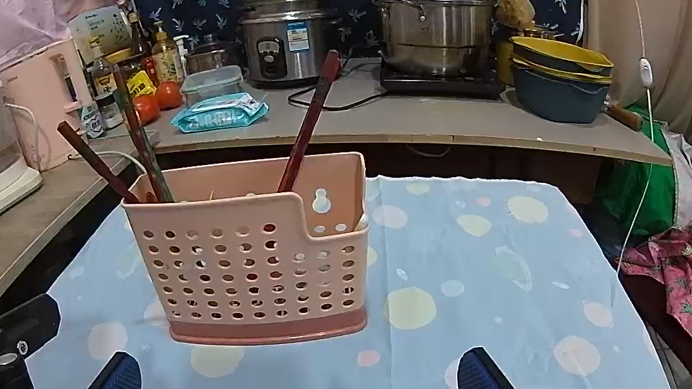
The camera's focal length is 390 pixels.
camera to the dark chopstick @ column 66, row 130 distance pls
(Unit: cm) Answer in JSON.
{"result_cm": 22.7}
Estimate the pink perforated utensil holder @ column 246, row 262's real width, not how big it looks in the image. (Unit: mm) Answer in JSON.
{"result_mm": 176}
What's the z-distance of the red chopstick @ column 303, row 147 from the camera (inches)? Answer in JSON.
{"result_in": 11.5}
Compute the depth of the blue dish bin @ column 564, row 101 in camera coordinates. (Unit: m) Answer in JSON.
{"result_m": 0.604}
